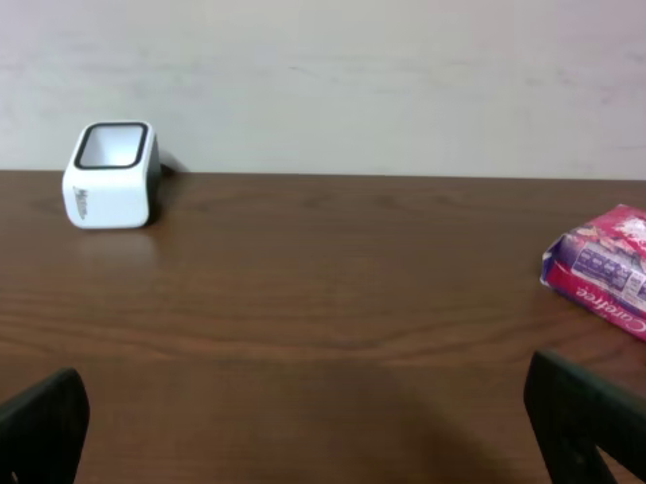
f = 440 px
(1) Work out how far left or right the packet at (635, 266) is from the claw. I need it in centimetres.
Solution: right 26.1 cm
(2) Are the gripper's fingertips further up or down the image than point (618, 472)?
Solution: up
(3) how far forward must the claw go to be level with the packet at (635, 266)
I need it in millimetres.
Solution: 224 mm
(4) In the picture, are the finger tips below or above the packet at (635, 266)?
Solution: below
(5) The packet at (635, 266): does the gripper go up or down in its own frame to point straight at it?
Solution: down
